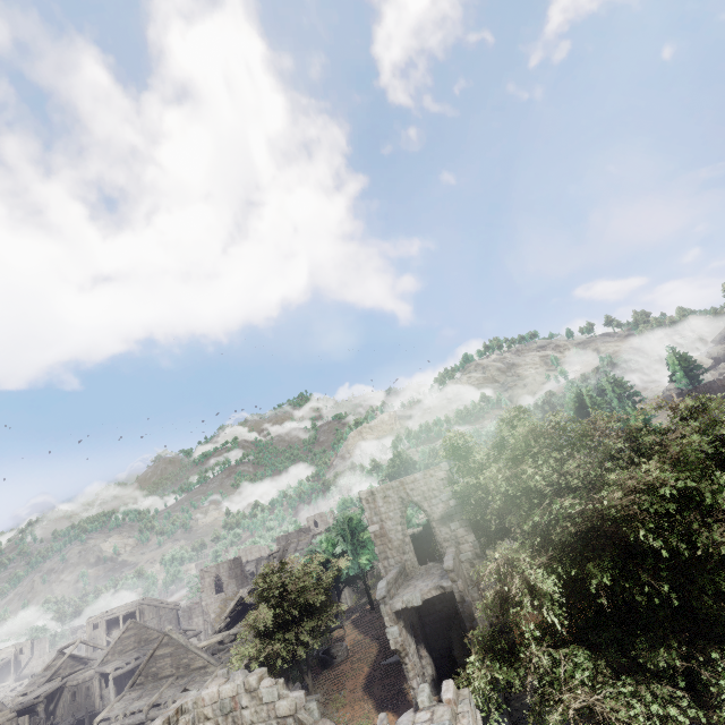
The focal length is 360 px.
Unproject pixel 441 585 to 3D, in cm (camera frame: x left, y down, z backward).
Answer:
(-363, 1027, -1672)

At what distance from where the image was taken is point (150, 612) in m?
60.9

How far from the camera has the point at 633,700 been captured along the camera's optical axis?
22.9 feet

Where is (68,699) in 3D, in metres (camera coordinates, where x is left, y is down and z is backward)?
(30.66, 35.15, -37.81)

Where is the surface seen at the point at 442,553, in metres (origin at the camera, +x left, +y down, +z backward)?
(-4.73, 11.30, -21.45)

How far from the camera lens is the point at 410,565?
21.7m

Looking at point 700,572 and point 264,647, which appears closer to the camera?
point 700,572

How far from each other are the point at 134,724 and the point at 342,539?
58.2ft

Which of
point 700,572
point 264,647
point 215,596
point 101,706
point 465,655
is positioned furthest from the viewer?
point 215,596

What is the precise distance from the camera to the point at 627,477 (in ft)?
26.0

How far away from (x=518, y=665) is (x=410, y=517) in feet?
113

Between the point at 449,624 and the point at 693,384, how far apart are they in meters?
54.0

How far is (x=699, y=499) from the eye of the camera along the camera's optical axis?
7520mm

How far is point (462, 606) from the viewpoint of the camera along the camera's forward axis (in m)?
16.4

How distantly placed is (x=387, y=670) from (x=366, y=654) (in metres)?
2.47

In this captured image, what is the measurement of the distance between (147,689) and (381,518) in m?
22.7

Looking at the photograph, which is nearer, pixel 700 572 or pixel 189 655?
pixel 700 572

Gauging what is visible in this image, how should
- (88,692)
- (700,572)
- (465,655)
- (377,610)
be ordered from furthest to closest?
(88,692) > (377,610) > (465,655) > (700,572)

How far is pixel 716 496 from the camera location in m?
7.18

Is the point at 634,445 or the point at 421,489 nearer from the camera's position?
the point at 634,445

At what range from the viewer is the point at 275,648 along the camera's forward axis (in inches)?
779

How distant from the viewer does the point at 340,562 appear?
2384cm

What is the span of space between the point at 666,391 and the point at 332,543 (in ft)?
244
